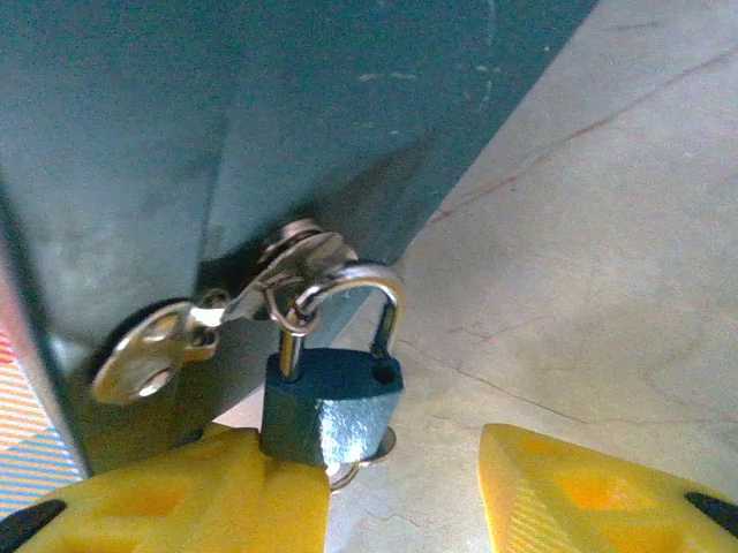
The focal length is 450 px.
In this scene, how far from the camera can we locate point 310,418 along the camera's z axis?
0.077 metres

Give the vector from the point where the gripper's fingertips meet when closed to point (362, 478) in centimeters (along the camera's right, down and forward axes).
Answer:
(-0.2, 4.1, 7.8)

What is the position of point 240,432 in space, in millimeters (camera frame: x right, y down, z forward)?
(-23, 29, 85)

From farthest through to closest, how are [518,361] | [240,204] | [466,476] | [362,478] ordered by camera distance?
1. [362,478]
2. [466,476]
3. [518,361]
4. [240,204]

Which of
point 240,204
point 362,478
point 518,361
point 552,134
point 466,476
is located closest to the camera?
point 240,204

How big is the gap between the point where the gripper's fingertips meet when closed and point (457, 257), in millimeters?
44

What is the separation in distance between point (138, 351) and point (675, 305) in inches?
3.14

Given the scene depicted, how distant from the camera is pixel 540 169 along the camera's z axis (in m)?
0.079

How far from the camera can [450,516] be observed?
0.458 feet

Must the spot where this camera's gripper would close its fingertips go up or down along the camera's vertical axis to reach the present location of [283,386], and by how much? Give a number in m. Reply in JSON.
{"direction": "up", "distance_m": 0.017}

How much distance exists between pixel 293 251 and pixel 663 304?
60 mm

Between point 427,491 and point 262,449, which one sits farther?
point 427,491

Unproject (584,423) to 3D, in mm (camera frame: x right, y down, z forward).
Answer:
(45, 30, 92)

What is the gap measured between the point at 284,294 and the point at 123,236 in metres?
0.025

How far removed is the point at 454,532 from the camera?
0.141m

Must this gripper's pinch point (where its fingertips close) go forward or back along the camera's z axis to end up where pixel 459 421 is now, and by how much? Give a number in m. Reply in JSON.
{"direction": "forward", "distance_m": 0.027}

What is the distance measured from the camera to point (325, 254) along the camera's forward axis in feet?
0.213

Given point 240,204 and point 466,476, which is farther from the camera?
point 466,476

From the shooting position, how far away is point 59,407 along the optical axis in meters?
0.057

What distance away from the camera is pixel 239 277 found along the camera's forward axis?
63 mm

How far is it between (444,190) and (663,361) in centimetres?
4.8

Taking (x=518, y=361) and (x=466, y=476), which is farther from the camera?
(x=466, y=476)

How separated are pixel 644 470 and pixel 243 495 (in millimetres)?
66

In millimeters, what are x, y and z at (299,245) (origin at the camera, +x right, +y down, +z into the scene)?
(-9, -4, 61)

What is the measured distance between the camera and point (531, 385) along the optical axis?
0.098 metres

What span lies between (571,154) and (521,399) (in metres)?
0.055

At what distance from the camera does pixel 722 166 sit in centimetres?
6.1
